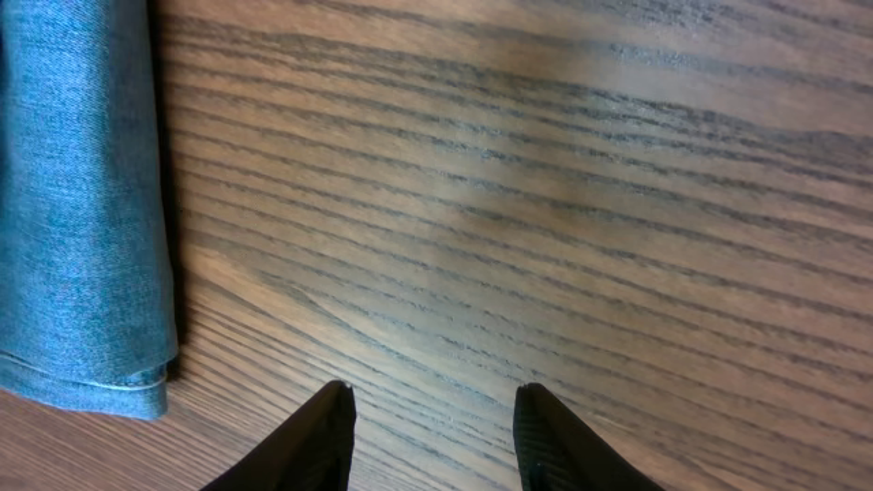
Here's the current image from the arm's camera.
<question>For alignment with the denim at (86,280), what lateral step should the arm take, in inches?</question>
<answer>Left 4.2 in.</answer>
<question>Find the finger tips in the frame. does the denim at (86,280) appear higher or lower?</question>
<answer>Higher.</answer>
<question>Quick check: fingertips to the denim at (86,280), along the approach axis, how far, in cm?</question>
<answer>4.4 cm.</answer>
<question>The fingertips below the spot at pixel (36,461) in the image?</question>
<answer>No.</answer>
